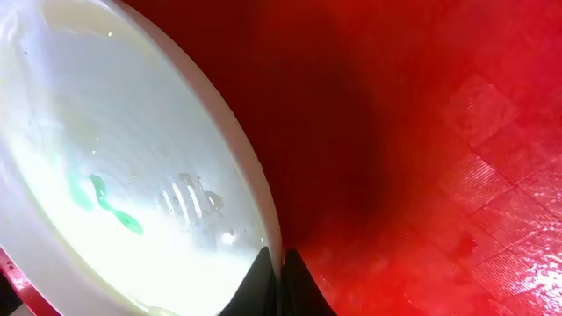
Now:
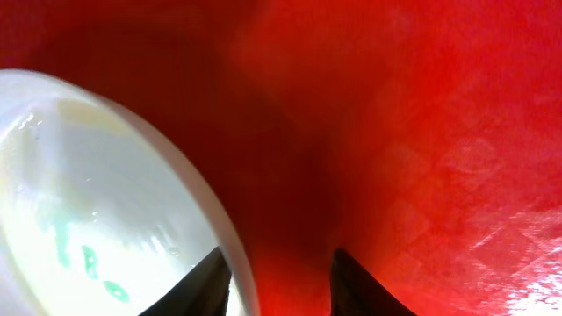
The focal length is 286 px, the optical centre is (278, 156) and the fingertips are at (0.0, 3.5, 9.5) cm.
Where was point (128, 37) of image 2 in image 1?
out of view
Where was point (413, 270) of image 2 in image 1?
[483, 179]
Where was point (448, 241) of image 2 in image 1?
[542, 136]
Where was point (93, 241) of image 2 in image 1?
[101, 172]
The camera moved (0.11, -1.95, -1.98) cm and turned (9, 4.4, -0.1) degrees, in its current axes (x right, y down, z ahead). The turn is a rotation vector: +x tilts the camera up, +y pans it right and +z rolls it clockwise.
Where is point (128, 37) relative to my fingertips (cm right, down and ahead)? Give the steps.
Match in image 1: out of view, so can't triangulate
Depth by eye ≈ 10.6 cm
Right of the camera = (x − centre x) × depth / focal length = (128 − 278) × 10.6 / 286 = -5.6 cm
Down from the camera = (y − centre y) × depth / focal length = (37 − 156) × 10.6 / 286 = -4.4 cm
From the fingertips = (right, down, depth) − fingertips = (-5.6, -4.4, 10.6) − (0.0, 3.5, 9.5) = (-5.6, -7.9, 1.1) cm
If I closed now, would that point be between the fingertips? no
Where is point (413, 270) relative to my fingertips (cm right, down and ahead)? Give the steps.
Match in image 1: (483, 179)
Lens distortion: small
Without the rotation = (483, 179) rotated by (-9, -4.4, 0.1) degrees = (456, 223)
Parallax in y = 223 − 270 = -47 px
Pixels from centre = 223 − 156 = 67 px
Depth = (focal length × move down − pixels from centre × move ahead) / parallax = (286 × (-1.95) − 67 × (-1.98)) / (-47) = (-557.7 − (-132.66)) / (-47) = -425.04 / (-47) = 9.0 cm
Right of the camera = (x − centre x) × depth / focal length = (413 − 278) × 9.0 / 286 = 4.2 cm
Down from the camera = (y − centre y) × depth / focal length = (270 − 156) × 9.0 / 286 = 3.6 cm
From the fingertips = (right, down, depth) − fingertips = (4.2, 3.6, 9.0) − (0.0, 3.5, 9.5) = (4.2, 0.1, -0.5) cm
If I closed now, would that point be between the fingertips? maybe
